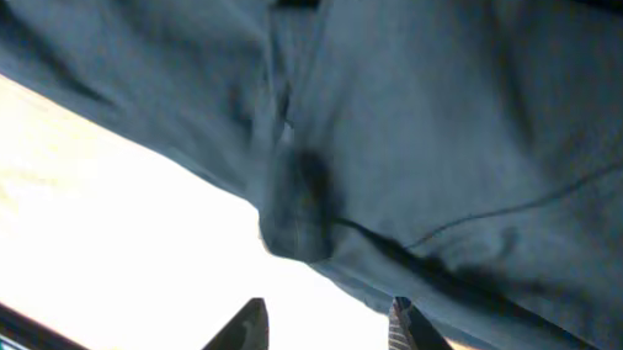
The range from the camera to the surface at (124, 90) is 182 mm.
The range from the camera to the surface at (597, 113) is 125 mm.
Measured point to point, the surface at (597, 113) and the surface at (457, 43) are 52 mm apart.
